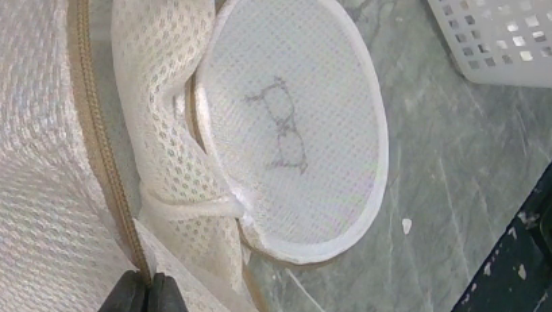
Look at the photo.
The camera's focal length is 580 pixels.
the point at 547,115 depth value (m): 0.52
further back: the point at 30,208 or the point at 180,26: point at 180,26
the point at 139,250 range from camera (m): 0.14
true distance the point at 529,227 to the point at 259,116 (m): 0.26
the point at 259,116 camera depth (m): 0.34
